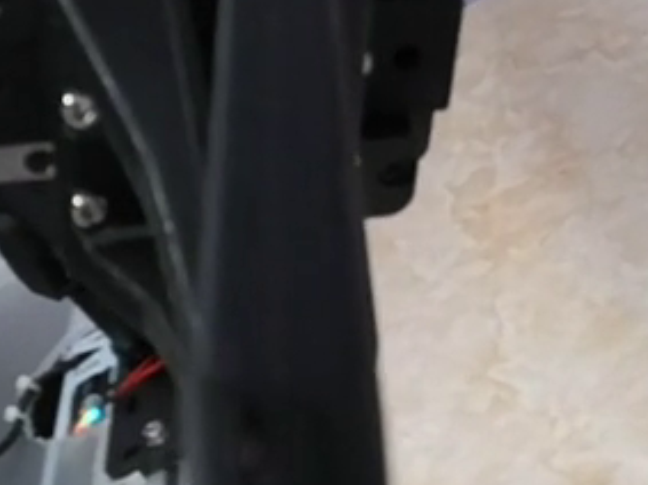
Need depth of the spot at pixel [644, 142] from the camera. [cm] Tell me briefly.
Close to 52.2 cm.

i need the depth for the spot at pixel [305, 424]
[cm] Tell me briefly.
I'd estimate 6.7 cm.

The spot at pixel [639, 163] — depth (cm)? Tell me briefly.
The camera is 51.3 cm from the spot at pixel [639, 163].

